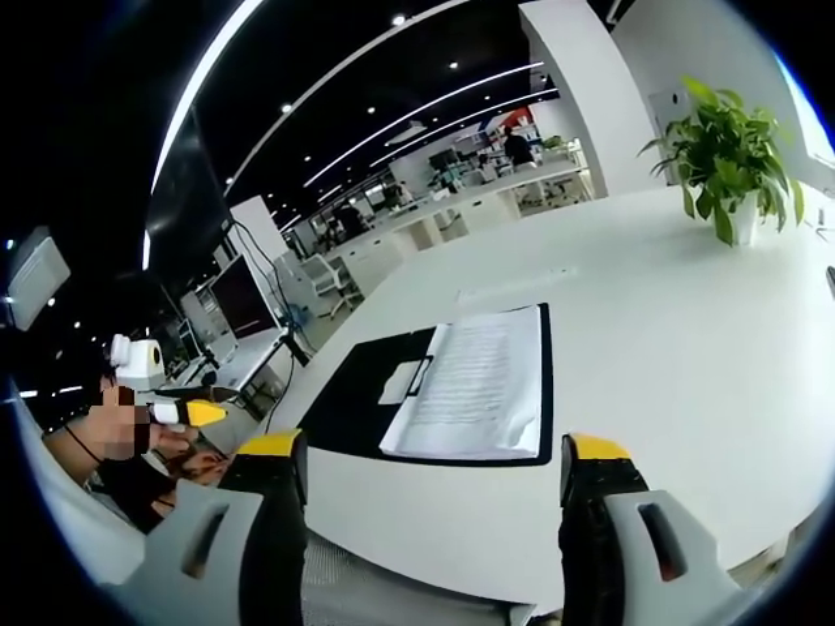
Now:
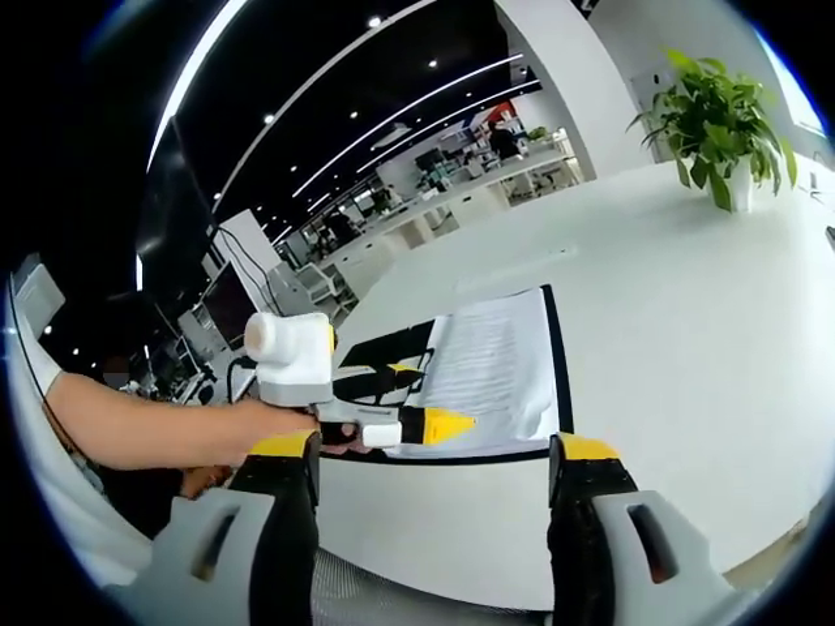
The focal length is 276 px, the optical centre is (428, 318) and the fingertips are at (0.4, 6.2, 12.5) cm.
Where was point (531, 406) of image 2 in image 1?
[516, 418]
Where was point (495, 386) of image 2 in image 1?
[486, 397]
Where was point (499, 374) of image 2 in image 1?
[490, 386]
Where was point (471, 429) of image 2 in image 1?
[460, 435]
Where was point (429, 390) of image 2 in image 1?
[426, 395]
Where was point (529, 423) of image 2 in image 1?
[512, 434]
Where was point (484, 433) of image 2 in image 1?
[472, 440]
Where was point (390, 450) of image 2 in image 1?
[386, 447]
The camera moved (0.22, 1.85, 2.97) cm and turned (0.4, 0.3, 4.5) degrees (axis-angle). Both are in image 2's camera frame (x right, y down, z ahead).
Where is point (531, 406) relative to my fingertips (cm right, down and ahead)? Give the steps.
In image 1: (516, 418)
Lens distortion: small
Without the rotation = (516, 418) rotated by (-0.4, -0.3, -4.5) degrees = (522, 413)
Disparity in x = 522 − 531 = -9 px, too small to triangulate
Estimated depth ≈ 26.7 cm
Right of the camera ≈ 10.9 cm
Down from the camera ≈ 9.2 cm
From the fingertips = (right, down, depth) − fingertips = (10.9, 9.2, 26.7) − (0.4, 6.2, 12.5) = (10.5, 3.0, 14.2) cm
Would closing now pinch that exact spot? no
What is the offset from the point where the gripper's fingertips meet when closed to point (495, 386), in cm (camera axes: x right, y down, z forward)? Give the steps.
In image 1: (486, 397)
Lens distortion: small
Without the rotation = (486, 397) rotated by (-0.4, -0.3, -4.5) degrees = (491, 394)
Disparity in y = 394 − 386 = 8 px, too small to triangulate
Estimated depth ≈ 32.4 cm
Right of the camera ≈ 8.1 cm
Down from the camera ≈ 8.3 cm
From the fingertips = (right, down, depth) − fingertips = (8.1, 8.3, 32.4) − (0.4, 6.2, 12.5) = (7.7, 2.1, 19.9) cm
Would closing now pinch that exact spot? no
